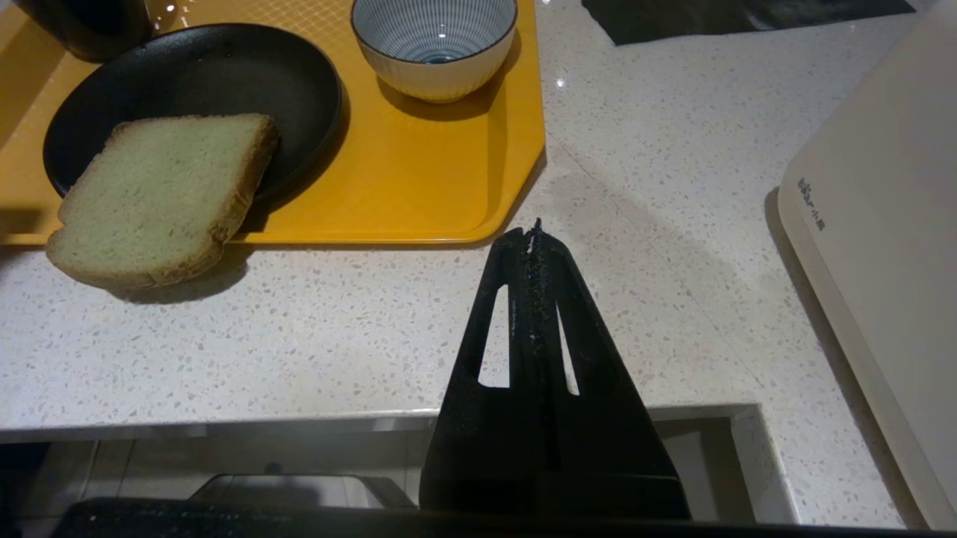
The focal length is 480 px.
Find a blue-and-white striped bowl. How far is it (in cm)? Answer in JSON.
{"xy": [435, 40], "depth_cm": 36.1}
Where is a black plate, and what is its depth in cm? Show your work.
Position in the image: (210, 75)
Opposite edges: (61, 104), (342, 120)
Size in pixels = sqrt((342 - 61)**2 + (120 - 104)**2) = 281 px
Real size ~ 20.0 cm
Depth = focal length * real size / size in pixels = 480 * 20.0 / 281 = 34.2 cm
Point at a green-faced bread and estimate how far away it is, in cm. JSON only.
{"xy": [161, 197], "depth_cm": 27.4}
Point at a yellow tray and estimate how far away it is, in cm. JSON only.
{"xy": [419, 179], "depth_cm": 31.4}
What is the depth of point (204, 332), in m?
0.26
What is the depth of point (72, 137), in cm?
32.0
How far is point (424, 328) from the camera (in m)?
0.26
